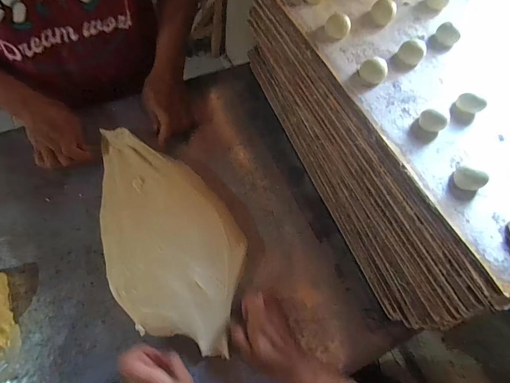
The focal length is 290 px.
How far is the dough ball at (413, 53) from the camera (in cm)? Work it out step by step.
Edge pixels: (420, 39), (404, 63)
Physical size ≈ 4.1 cm
Size in pixels = √((420 - 404)² + (63 - 39)²) = 29 px
Distance = focal length · physical size / size in pixels = 290 · 4.1 / 29 = 41.0 cm
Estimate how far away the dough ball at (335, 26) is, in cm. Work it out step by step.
Edge pixels: (337, 12), (337, 40)
Physical size ≈ 3.9 cm
Size in pixels = 40 - 12 = 28 px
Distance = focal length · physical size / size in pixels = 290 · 3.9 / 28 = 40.4 cm
